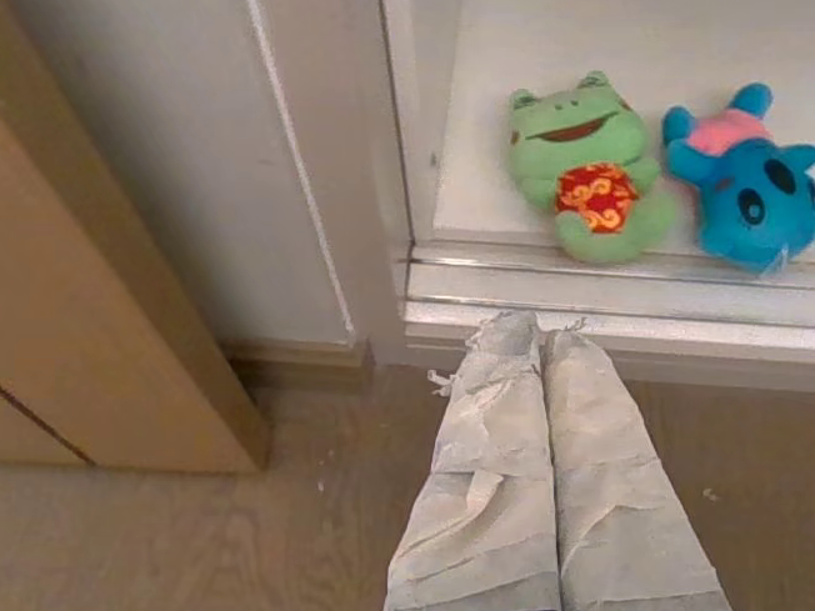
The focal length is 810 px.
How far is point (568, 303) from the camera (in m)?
0.755
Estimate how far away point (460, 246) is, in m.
0.781
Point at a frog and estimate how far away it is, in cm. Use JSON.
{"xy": [585, 173], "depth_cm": 71.9}
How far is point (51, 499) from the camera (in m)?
0.753
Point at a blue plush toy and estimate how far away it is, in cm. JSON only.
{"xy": [763, 208], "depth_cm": 68.3}
